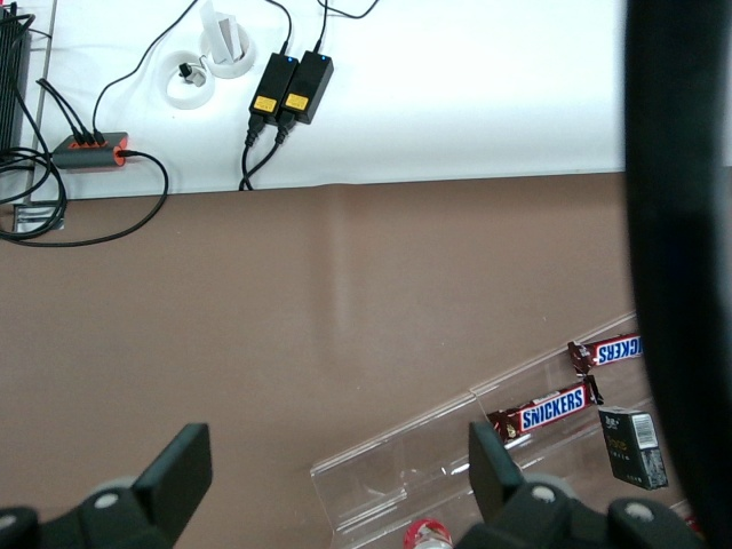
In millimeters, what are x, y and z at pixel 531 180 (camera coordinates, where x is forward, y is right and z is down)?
(680, 237, -136)

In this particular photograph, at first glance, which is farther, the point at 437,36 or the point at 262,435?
the point at 437,36

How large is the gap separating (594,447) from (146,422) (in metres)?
0.543

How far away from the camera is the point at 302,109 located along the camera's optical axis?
63.8cm

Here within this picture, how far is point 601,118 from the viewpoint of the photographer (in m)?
0.671

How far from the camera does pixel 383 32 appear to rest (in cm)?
71.5

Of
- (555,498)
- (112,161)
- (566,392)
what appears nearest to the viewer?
(555,498)

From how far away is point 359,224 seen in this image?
2.124 ft

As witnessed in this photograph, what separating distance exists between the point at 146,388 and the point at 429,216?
0.439 meters

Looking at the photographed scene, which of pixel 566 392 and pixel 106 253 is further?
pixel 106 253

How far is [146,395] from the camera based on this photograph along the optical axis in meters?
0.577

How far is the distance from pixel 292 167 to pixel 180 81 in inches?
8.20

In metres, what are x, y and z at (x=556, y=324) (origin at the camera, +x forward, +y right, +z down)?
(0.597, 0.241, 0.070)

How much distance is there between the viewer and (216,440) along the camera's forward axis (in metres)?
0.575

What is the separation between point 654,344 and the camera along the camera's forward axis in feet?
1.660

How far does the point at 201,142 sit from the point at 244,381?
0.349 m

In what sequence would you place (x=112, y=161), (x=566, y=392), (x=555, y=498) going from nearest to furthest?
(x=555, y=498)
(x=566, y=392)
(x=112, y=161)

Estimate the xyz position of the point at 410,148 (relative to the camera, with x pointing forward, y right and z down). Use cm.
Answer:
(67.3, 5.5, -18.3)

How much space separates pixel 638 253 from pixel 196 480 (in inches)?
23.52

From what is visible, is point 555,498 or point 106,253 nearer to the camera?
point 555,498

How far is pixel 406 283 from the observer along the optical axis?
616 millimetres

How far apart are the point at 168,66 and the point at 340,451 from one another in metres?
0.604

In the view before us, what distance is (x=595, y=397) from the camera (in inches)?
20.97
